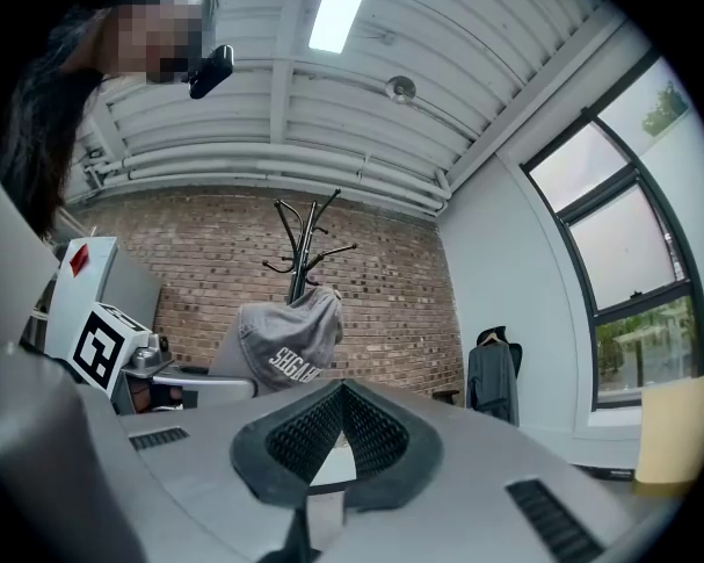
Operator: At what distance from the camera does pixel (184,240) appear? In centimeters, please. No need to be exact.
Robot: The range from the camera to pixel (184,240) is 105cm.
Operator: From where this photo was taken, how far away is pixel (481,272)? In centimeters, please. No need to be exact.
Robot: In this image, the depth of pixel (481,272) is roughly 147cm.
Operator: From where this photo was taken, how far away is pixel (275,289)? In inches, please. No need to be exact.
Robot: From where the picture was taken, pixel (275,289) is about 47in away.
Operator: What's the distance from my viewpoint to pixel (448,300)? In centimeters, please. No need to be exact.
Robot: In this image, the depth of pixel (448,300) is roughly 170cm.
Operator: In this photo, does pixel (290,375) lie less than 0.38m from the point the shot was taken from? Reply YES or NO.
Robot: YES.
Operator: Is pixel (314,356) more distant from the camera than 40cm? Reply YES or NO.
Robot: NO.
